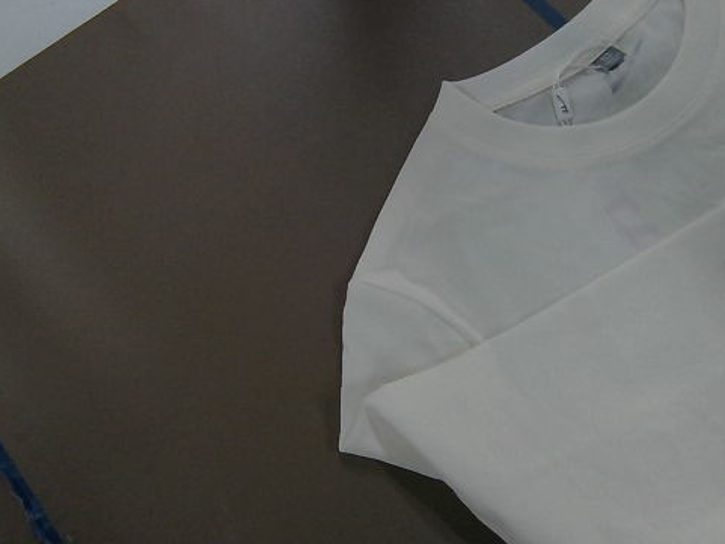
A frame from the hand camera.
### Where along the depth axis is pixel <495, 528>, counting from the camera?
32.9 cm

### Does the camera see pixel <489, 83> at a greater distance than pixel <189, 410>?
yes

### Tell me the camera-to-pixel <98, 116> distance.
40.8 cm

